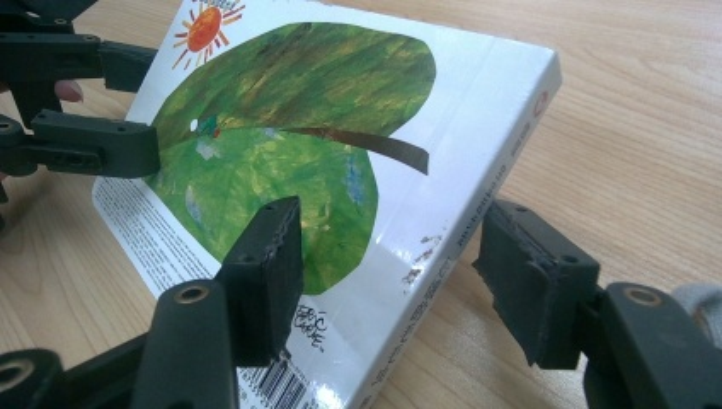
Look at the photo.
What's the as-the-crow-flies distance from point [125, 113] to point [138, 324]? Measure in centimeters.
Around 16.0 cm, point to point.
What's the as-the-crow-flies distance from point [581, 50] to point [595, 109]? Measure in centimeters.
Around 3.6 cm, point to point.
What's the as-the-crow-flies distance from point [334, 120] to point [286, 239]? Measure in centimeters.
Around 4.0 cm, point to point.
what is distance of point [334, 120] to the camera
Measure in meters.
Close to 0.105 m.
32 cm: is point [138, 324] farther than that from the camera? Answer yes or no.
no
